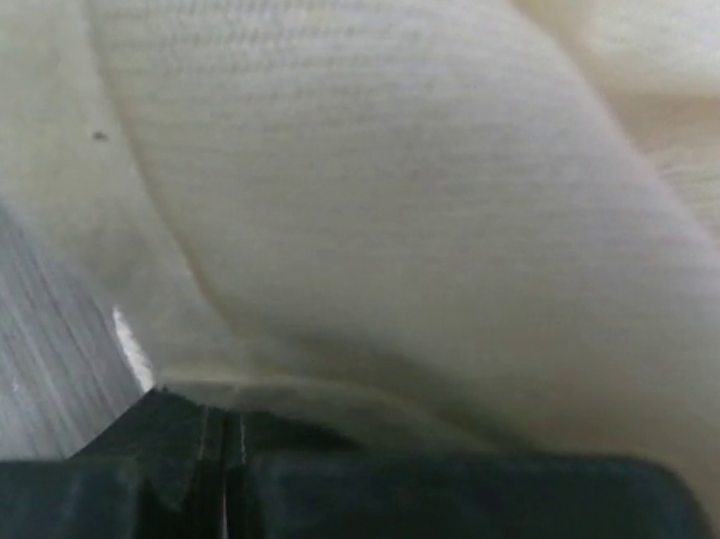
Can you tell if the point at [164, 417] is closer to the camera than the point at [72, 391]?
Yep.
Can you tell how far the point at [62, 392] is from the camera? No need to be exact. Reply in plain English.
Its depth is about 6 in.
What is the Euclidean distance between the point at [164, 417] and the point at [40, 394]? No need to be exact. Reply in plain English.
My estimate is 3 in.
closer to camera: the point at [40, 394] or the point at [225, 394]? Reply in plain English.
The point at [225, 394], by the look of it.
Taking depth into account, what's the distance between the point at [303, 475] and the point at [17, 328]? No need to be exact. Reply in plain English.
They're about 5 in apart.
The point at [17, 328] further away than the point at [303, 475]?
Yep.
